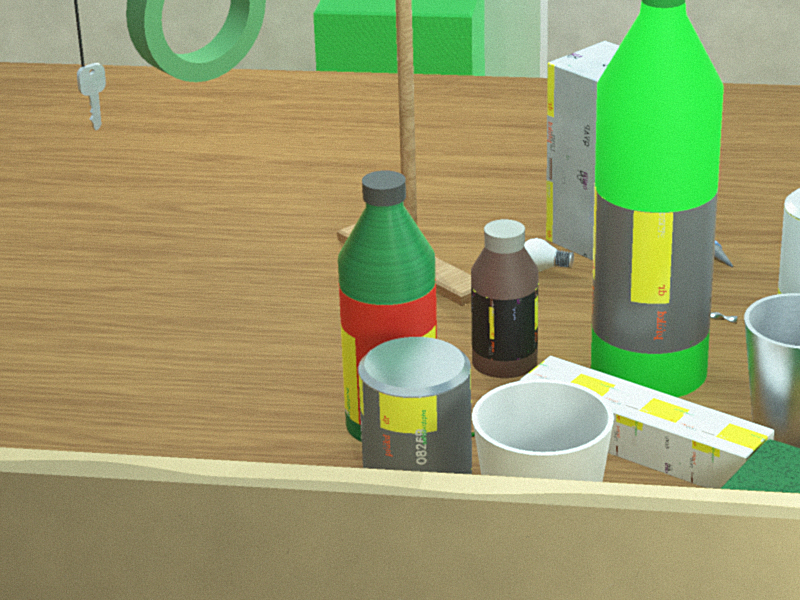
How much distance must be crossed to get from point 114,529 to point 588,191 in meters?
0.77

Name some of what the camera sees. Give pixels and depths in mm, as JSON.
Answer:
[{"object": "key", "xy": [92, 89], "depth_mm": 1342}, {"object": "can", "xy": [416, 407], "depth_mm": 1246}]

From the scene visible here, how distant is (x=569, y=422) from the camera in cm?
125.7

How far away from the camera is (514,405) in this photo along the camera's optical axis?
1.25m

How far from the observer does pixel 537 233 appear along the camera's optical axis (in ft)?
5.49

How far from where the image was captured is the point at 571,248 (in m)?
1.64

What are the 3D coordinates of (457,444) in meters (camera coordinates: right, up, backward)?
(0.038, -0.095, -1.274)

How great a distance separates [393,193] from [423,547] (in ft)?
1.51

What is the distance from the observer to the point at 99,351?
1.52 m

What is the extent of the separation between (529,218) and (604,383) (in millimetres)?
343

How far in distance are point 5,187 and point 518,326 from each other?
581 mm

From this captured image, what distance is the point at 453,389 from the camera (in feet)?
4.10

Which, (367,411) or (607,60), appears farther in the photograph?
(607,60)

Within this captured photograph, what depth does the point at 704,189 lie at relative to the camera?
135.8 cm

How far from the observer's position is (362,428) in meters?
1.29

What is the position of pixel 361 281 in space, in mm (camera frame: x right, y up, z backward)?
(-26, 13, -1323)

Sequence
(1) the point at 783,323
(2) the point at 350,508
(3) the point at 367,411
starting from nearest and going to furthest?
1. (2) the point at 350,508
2. (3) the point at 367,411
3. (1) the point at 783,323

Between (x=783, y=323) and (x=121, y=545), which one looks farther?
(x=783, y=323)
